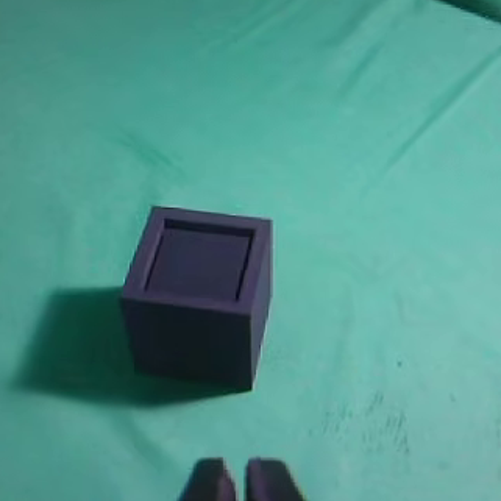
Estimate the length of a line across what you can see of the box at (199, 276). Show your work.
Real span ≈ 11.1 cm
Edge pixels: (182, 378), (210, 213)
Span in pixels = √((210 − 182)² + (378 − 213)²) = 167 px
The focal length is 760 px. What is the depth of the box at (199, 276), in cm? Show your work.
Depth = focal length × real span ÷ span in pixels = 760 × 11.1 ÷ 167 = 50.5 cm
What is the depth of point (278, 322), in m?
0.549
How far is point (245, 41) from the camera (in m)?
0.792
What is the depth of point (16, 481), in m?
0.472
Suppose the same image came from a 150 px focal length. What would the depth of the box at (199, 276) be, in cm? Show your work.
Depth = focal length × real span ÷ span in pixels = 150 × 11.1 ÷ 167 = 10.0 cm
